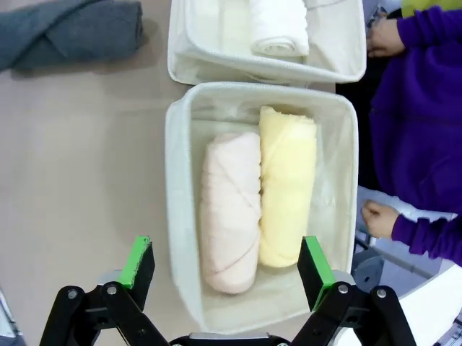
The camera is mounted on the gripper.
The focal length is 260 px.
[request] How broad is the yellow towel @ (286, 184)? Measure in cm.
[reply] around 6.9 cm
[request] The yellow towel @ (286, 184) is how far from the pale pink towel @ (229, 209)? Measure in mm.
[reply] around 79 mm
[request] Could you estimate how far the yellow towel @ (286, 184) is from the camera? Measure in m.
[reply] around 0.326 m
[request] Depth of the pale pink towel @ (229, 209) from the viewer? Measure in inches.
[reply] around 12.6 in
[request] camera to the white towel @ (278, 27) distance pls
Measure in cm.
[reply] around 29.4 cm
